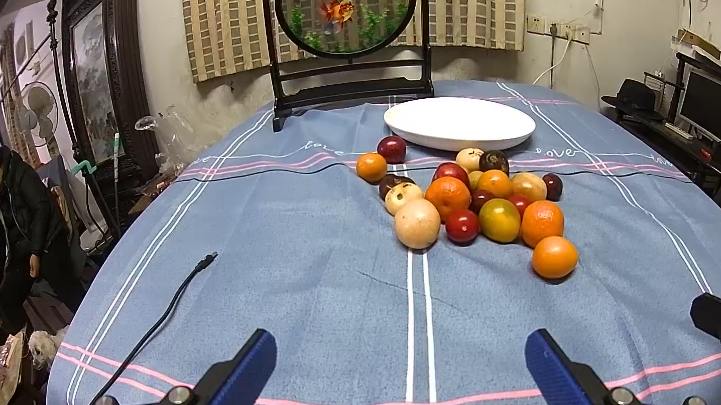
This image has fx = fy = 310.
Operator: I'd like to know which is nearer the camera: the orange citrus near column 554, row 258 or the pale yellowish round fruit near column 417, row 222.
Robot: The orange citrus
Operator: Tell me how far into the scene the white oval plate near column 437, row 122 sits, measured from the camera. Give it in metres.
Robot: Approx. 0.536m
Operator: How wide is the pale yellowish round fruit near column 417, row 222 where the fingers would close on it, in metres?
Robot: Approx. 0.041m
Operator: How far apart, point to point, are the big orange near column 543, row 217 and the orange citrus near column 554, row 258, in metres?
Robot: Approx. 0.042m
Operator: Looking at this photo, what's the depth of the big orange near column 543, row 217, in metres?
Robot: Approx. 0.247m
